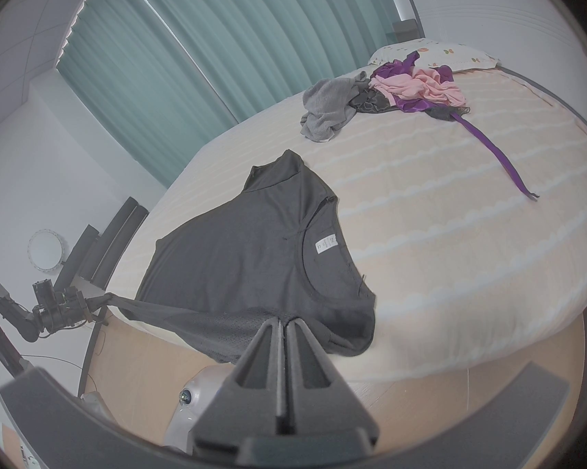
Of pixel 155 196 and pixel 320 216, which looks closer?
pixel 320 216

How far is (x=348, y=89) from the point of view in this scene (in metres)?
0.415

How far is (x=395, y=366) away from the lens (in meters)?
0.146

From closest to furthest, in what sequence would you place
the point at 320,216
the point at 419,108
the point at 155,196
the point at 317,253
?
the point at 317,253 → the point at 320,216 → the point at 419,108 → the point at 155,196

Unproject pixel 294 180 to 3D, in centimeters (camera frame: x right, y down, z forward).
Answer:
(0.2, -11.6, 37.2)

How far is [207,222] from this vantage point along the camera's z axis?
444 millimetres

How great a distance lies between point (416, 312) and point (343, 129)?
460 millimetres

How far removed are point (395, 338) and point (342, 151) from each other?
36.7cm

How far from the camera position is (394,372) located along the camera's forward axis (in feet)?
0.475

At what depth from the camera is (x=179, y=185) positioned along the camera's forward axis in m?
0.906

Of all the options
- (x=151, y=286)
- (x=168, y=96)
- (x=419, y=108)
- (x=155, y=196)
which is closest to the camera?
(x=419, y=108)

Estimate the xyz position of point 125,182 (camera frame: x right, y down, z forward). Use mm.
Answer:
(-2230, -676, 1702)

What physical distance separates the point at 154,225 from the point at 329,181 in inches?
32.82

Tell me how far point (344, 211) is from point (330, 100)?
348mm

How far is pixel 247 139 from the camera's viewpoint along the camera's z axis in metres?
0.780

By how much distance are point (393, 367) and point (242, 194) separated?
0.446 meters

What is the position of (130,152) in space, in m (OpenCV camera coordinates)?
(-2.249, -1.138, 1.731)

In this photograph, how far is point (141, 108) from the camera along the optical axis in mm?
1287

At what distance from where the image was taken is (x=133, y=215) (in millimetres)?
1774

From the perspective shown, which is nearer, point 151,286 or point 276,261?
point 276,261

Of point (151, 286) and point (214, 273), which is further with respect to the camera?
point (151, 286)

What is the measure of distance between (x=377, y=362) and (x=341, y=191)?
25.7cm

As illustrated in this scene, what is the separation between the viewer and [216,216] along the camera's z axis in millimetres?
439
